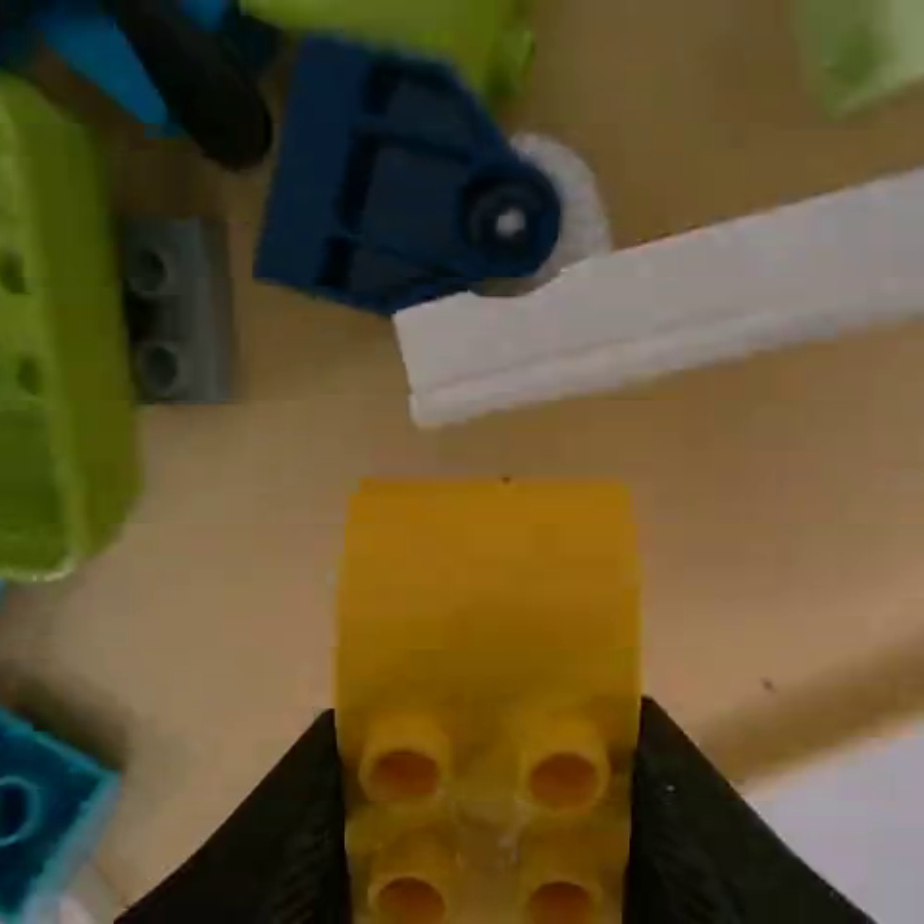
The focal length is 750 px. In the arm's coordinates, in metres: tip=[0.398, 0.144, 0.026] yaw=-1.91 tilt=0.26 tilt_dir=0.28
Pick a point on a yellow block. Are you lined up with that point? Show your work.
Yellow block: at (487, 663)
Where the gripper would land: (488, 742)
Error right in the image: about 0.002 m
Error up in the image: about 0.018 m
Image right, in the arm's axes = (cos(yaw), sin(yaw)) = (cos(-1.91), sin(-1.91)) = (-0.333, -0.943)
Image up, in the arm's axes = (-sin(yaw), cos(yaw)) = (0.943, -0.333)
Move = error right * image right + error up * image up = 0.002 * (-0.333, -0.943) + 0.018 * (0.943, -0.333) = (0.016, -0.008) m
New position = tip + move = (0.398, 0.144) + (0.016, -0.008) = (0.414, 0.136) m
Distance to move = sqrt(0.016^2 + (-0.008)^2) = 0.018 m
Lined up (within 0.02 m)? 0.018 < 0.02, so yes
